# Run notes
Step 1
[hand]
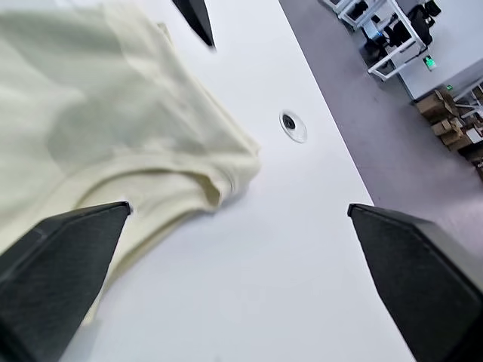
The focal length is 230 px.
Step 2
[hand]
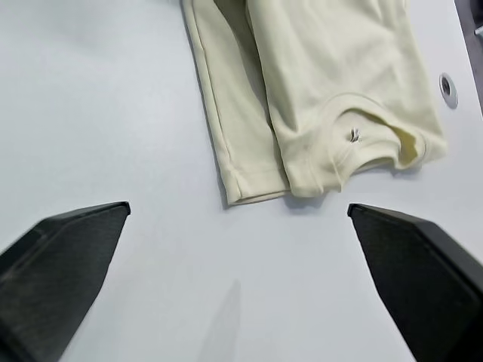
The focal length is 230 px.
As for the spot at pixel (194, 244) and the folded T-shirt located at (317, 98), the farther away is the folded T-shirt located at (317, 98).
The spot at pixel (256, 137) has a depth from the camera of 7.3 inches.
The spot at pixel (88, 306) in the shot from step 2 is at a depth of 3.0 inches.
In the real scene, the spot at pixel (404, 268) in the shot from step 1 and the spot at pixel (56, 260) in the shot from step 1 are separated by 3.7 inches, point to point.
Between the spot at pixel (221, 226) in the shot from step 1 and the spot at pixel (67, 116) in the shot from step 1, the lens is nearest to the spot at pixel (67, 116) in the shot from step 1.
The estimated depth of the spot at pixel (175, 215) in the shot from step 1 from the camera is 7.9 inches.
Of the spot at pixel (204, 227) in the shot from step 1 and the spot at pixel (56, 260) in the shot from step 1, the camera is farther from the spot at pixel (204, 227) in the shot from step 1.
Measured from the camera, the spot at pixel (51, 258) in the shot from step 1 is 2.2 inches away.
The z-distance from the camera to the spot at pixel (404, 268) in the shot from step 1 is 2.6 inches.
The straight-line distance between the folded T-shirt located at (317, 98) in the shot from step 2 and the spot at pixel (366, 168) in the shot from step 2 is 3.7 inches.
